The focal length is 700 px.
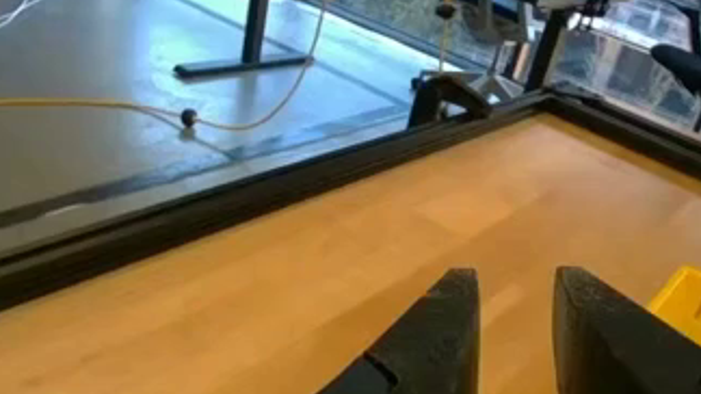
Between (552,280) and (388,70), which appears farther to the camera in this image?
(388,70)

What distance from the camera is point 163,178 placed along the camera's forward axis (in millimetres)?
2230

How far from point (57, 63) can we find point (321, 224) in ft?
8.603

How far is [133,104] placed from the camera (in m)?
2.609

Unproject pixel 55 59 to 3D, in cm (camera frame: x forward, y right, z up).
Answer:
(283.2, -113.0, 53.4)

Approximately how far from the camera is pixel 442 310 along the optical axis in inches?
3.41

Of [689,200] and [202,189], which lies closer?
[202,189]

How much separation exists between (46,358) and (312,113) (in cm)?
259.6

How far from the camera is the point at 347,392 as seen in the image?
0.219 ft

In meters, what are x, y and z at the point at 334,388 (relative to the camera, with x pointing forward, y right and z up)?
(0.066, -0.001, -0.018)

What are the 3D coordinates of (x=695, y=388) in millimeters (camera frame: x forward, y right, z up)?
(64, 33, -19)

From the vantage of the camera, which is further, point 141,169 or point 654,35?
point 654,35

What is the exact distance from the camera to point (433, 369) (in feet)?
0.232

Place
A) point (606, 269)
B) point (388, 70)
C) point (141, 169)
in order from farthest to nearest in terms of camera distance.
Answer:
1. point (388, 70)
2. point (141, 169)
3. point (606, 269)

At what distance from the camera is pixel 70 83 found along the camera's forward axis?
8.785ft

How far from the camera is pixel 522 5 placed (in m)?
2.213

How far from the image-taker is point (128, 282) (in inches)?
14.85

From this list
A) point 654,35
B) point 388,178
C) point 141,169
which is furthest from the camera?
point 654,35

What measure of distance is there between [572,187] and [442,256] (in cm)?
21.0

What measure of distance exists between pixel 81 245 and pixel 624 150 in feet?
1.891

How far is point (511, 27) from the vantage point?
2335 mm

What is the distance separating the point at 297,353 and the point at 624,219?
0.347m

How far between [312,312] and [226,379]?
70 millimetres
